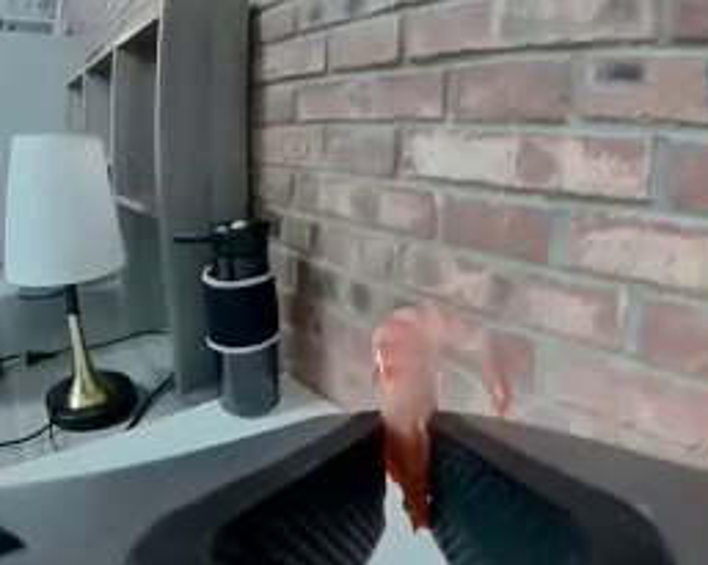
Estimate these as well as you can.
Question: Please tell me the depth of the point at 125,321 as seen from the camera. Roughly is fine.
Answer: approximately 32 inches

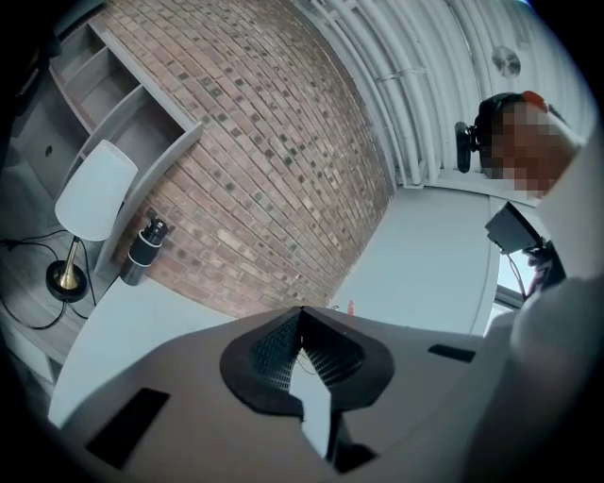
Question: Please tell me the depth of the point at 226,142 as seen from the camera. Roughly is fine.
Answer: approximately 18 inches

